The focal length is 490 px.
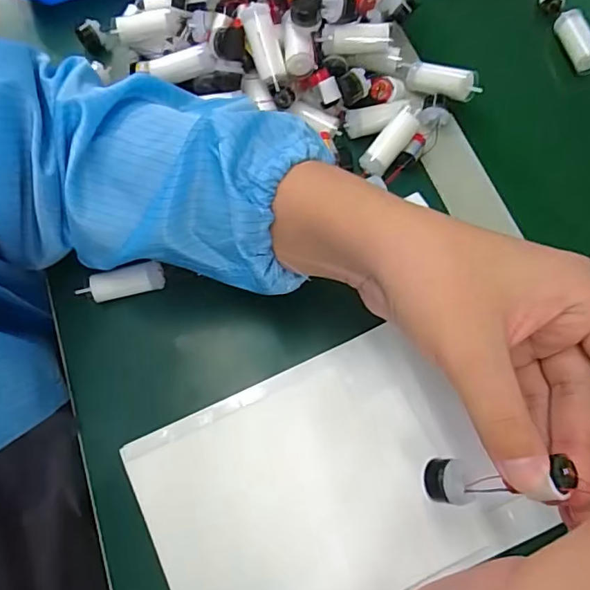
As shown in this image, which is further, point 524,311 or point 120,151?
point 120,151

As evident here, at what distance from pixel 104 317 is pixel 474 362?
249 millimetres

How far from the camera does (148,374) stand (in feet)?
1.083

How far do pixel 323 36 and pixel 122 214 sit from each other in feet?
0.705

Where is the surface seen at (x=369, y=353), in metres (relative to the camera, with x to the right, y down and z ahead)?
(0.049, 0.039, 0.328)

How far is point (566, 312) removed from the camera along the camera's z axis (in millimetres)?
206

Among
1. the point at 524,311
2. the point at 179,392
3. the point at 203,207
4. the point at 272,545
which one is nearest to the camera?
the point at 524,311

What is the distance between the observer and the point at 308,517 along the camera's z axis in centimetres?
30.0

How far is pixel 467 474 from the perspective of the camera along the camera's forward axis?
0.238 m

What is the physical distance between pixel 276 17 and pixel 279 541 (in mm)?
375

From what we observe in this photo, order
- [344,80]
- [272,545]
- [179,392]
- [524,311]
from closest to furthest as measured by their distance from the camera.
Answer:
[524,311]
[272,545]
[179,392]
[344,80]

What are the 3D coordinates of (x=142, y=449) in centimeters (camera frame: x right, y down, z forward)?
(-9.8, 9.9, 31.0)

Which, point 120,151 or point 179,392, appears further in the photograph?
point 179,392

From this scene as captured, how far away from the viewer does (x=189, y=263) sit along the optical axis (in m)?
0.296

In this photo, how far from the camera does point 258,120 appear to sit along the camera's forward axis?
0.243m

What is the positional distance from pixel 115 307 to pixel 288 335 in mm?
123

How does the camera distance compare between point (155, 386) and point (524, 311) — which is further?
point (155, 386)

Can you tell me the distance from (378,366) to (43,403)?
0.207 meters

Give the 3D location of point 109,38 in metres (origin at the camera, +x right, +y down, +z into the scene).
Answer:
(-0.161, -0.223, 0.431)

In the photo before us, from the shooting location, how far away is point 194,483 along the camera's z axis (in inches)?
12.10

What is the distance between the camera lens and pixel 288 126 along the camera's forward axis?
0.253 m

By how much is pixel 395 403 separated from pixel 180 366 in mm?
144

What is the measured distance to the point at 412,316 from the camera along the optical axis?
21.7cm
